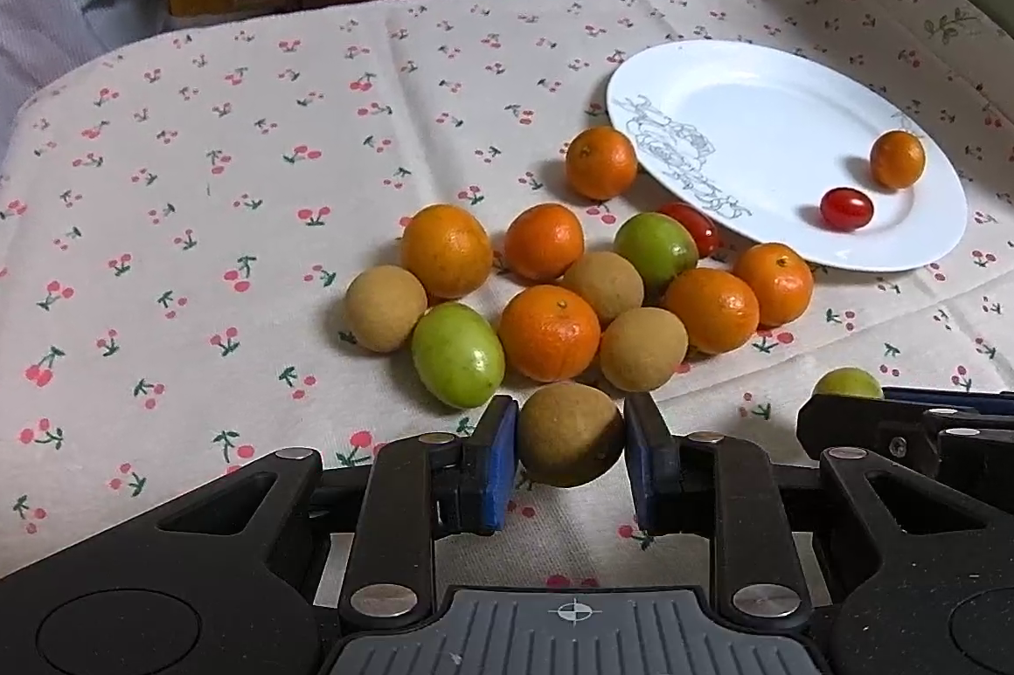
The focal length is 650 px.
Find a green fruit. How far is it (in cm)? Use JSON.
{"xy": [455, 349], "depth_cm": 18.9}
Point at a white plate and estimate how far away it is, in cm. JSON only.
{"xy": [747, 132], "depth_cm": 33.9}
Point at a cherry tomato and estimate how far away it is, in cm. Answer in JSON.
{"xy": [844, 207], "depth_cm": 27.9}
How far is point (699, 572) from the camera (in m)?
0.169
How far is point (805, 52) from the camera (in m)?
0.447
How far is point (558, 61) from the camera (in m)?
0.368
